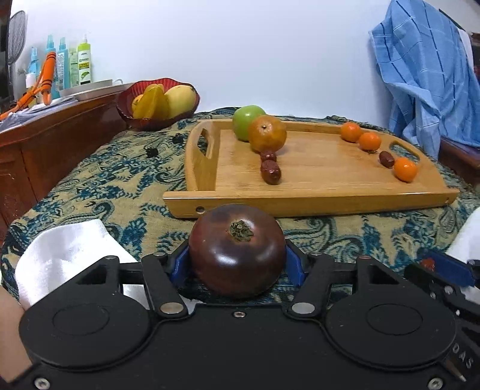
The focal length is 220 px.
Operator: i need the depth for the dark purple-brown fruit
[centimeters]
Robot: 11.6
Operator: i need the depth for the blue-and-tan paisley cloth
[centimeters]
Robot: 26.5
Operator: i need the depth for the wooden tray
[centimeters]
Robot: 19.2
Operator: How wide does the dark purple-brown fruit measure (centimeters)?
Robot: 5.6
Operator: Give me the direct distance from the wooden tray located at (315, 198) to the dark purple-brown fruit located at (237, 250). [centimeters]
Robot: 10.6
